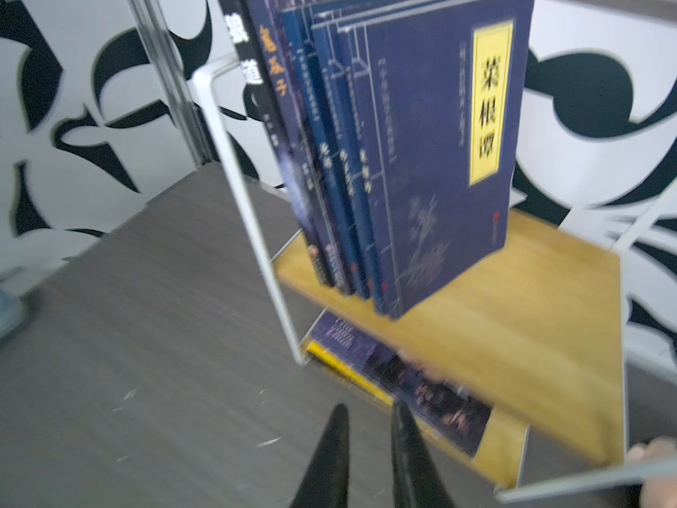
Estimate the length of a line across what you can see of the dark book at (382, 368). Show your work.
Physical span ≈ 21.0 cm
Edge pixels: (313, 325), (483, 433)
Span in the image = √((483 - 313)² + (433 - 325)²) = 201 px
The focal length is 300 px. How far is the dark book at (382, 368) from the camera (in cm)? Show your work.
Depth = focal length · physical span / span in the image = 300 · 21.0 / 201 = 31.3 cm
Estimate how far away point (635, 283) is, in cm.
43.3
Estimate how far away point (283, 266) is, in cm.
26.6
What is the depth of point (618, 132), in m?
0.334
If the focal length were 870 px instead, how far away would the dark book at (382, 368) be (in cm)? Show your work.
Depth = focal length · physical span / span in the image = 870 · 21.0 / 201 = 90.9 cm
